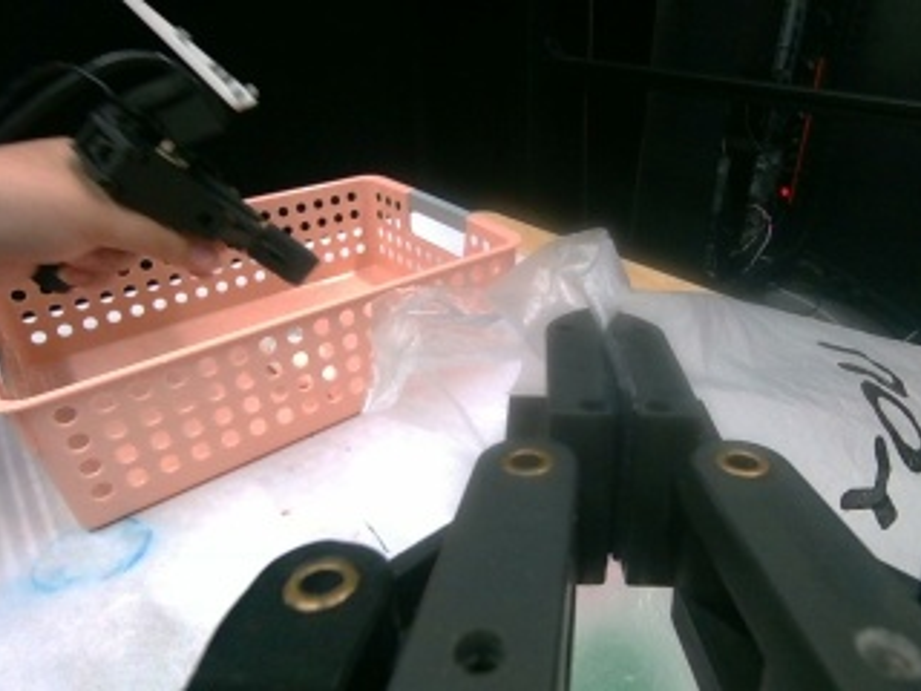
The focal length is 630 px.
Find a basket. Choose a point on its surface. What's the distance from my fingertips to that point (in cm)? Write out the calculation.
Where the fingertips would meet: pixel (598, 381), depth ≈ 11.2 cm
Basket: pixel (156, 375), depth ≈ 28.9 cm
Forward = object depth - fingertip depth = 28.9 - 11.2 = 17.7 cm
Right of the fingertips ≈ -19.1 cm
Down from the fingertips ≈ 0.8 cm
Total distance = √(forward² + right² + down²) = √(17.7² + (-19.1)² + 0.8²) = 26.1 cm
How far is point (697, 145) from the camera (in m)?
1.742
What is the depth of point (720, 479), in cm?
6.9
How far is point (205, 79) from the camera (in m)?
0.337
